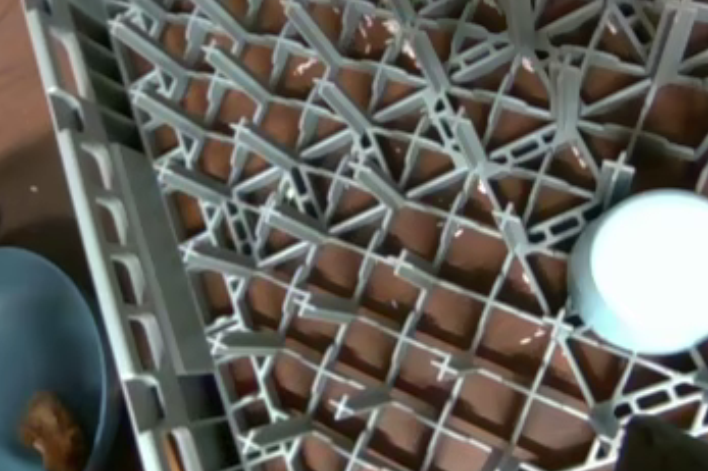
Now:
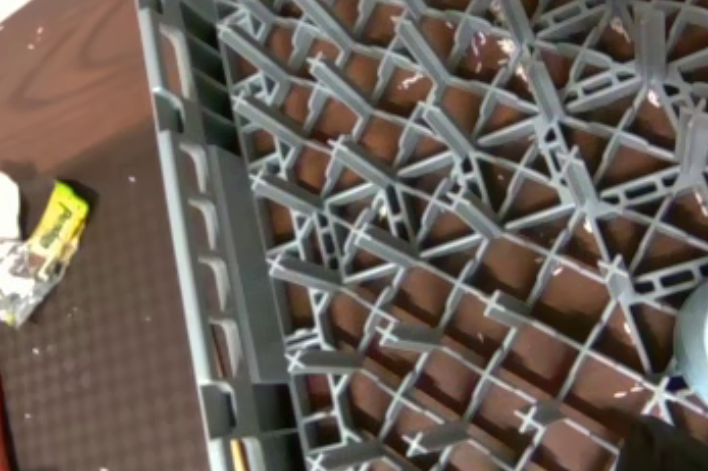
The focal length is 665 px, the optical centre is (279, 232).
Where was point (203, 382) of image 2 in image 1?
[126, 377]
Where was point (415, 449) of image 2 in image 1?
[342, 411]
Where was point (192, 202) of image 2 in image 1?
[99, 201]
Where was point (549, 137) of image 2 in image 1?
[439, 107]
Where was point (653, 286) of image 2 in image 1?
[545, 235]
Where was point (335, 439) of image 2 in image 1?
[264, 420]
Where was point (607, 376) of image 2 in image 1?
[513, 325]
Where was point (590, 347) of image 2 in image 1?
[494, 298]
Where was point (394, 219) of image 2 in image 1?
[302, 199]
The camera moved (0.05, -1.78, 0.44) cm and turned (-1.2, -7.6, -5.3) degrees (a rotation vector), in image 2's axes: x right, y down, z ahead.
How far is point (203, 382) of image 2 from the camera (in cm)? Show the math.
Same point in image 1: (126, 377)
Lens distortion: small
With the camera's turn undone = (126, 377) rotated by (1.2, 7.6, 5.3) degrees = (205, 349)
Parallax in y = 349 − 382 = -33 px
Pixels from centre = 349 − 232 = 117 px
Depth = (focal length × move down − pixels from centre × move ahead) ÷ parallax = (665 × (-1.78) − 117 × 0.44) ÷ (-33) = (-1183.7 − 51.48) ÷ (-33) = -1235.18 ÷ (-33) = 37.4 cm
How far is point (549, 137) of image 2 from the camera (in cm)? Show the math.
Same point in image 1: (439, 107)
Lens distortion: small
With the camera's turn undone = (439, 107) rotated by (1.2, 7.6, 5.3) degrees = (549, 107)
Parallax in y = 107 − 137 = -30 px
Pixels from centre = 107 − 232 = -125 px
Depth = (focal length × move down − pixels from centre × move ahead) ÷ parallax = (665 × (-1.78) − (-125) × 0.44) ÷ (-30) = (-1183.7 − (-55)) ÷ (-30) = -1128.7 ÷ (-30) = 37.6 cm
